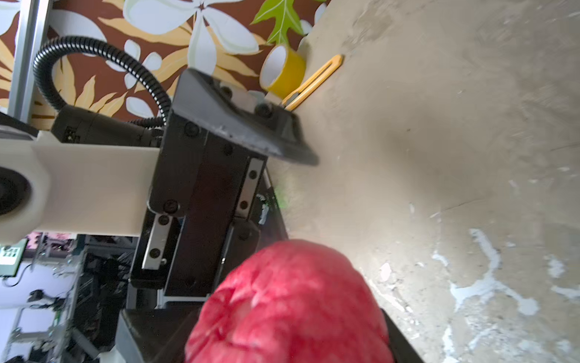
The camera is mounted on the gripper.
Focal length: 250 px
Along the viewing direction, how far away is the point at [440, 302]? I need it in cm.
24.5 cm
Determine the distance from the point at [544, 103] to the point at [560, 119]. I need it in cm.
1.8 cm
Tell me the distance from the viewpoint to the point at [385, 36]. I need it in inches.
14.7 in
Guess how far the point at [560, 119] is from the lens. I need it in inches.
8.5 in
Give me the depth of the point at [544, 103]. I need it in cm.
22.6 cm
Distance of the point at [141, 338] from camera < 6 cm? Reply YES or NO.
NO
